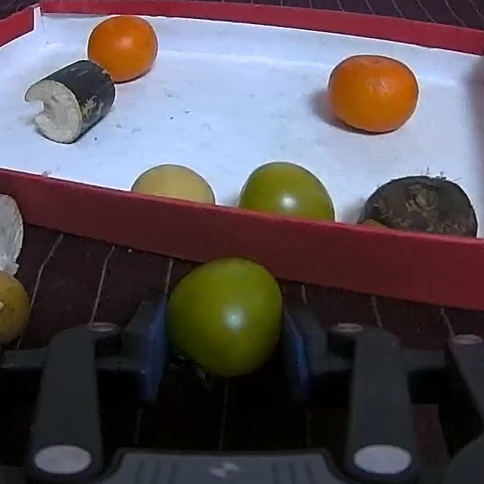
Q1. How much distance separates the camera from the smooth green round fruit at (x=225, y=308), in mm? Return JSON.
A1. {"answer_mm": 125}

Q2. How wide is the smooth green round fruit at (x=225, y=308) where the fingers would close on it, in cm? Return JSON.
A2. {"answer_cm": 2.8}

